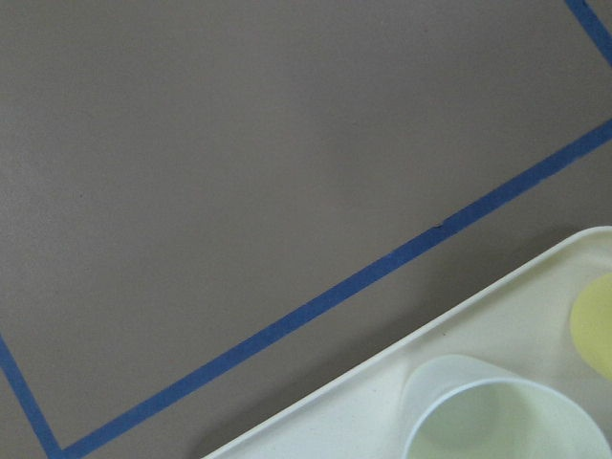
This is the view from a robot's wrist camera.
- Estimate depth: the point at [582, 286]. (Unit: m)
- 0.241m
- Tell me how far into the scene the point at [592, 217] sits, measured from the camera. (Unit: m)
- 0.245m
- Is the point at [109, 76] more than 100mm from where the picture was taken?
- yes
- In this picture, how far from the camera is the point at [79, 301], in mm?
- 272mm
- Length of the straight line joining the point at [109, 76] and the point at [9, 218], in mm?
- 109mm
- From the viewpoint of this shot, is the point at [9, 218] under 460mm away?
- yes
